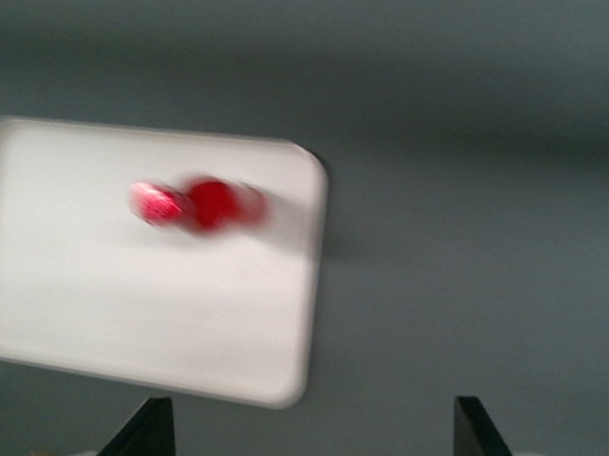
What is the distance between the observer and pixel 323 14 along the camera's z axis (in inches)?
18.65

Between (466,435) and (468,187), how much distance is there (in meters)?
0.375

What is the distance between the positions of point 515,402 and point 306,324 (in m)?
0.223

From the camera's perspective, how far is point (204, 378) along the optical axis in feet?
1.667

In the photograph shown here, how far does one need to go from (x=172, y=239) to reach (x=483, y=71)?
35.6 cm

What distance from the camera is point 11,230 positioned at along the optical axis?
21.48 inches

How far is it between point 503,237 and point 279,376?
265 millimetres

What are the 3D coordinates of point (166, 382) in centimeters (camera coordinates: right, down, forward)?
(-14.8, 16.6, 51.6)

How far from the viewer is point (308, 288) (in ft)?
1.580

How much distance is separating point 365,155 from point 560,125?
18.9 centimetres

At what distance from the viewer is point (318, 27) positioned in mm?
477

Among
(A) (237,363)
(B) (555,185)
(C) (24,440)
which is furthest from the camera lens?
(C) (24,440)

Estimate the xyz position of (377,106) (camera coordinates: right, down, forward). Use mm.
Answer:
(73, -120, 474)

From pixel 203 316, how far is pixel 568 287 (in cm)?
37.1

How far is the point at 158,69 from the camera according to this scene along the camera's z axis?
51.3 centimetres

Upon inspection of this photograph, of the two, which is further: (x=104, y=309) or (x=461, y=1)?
(x=104, y=309)

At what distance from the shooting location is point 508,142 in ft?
1.480

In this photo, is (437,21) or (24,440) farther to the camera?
(24,440)

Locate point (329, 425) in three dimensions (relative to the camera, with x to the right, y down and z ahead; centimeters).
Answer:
(2.6, 20.8, 49.1)

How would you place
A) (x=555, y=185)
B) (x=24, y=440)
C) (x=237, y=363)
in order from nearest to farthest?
(x=555, y=185)
(x=237, y=363)
(x=24, y=440)

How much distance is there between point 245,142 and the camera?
0.498 m

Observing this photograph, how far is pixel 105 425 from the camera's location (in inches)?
21.05

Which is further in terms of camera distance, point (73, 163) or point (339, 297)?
point (73, 163)
